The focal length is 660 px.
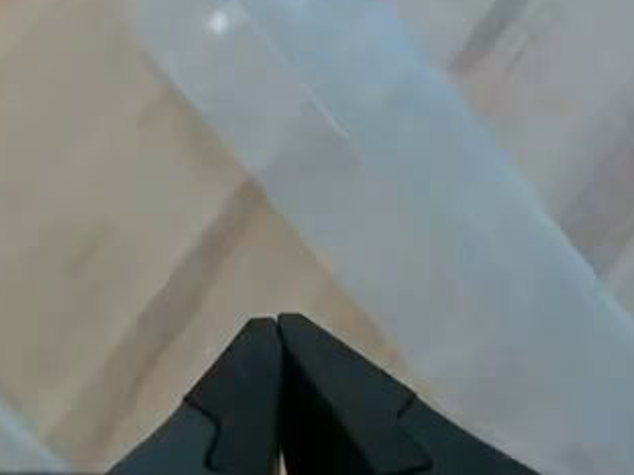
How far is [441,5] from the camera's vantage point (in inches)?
10.05

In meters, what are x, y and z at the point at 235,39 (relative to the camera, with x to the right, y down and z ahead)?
(-0.029, -0.069, 0.229)

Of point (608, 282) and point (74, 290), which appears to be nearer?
point (74, 290)

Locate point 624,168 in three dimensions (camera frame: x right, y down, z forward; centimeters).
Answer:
(12.0, -2.8, 28.3)

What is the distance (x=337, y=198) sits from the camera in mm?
242

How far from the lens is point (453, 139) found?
0.258 metres

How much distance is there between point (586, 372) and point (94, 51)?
0.727 ft

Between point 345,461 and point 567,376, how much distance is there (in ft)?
0.754

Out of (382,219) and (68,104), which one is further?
(382,219)

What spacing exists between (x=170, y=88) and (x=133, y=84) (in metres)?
0.013

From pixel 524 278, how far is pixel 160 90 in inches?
6.10

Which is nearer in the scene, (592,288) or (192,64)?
(192,64)

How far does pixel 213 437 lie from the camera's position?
0.209 feet

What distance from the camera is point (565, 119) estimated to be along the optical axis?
27.4 centimetres

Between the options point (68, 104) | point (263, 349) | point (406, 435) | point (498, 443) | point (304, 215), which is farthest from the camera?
point (498, 443)

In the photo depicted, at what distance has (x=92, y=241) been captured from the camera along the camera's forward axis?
0.698 ft

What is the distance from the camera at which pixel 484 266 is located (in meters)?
0.263

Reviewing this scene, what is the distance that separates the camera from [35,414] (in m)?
0.207

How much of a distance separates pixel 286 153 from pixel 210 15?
0.181ft

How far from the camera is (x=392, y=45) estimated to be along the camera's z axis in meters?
0.249

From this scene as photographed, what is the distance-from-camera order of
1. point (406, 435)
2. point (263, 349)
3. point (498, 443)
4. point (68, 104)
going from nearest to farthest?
point (406, 435) → point (263, 349) → point (68, 104) → point (498, 443)

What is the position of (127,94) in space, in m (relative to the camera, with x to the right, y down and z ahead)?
(-0.064, -0.048, 0.216)

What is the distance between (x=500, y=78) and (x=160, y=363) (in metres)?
0.166
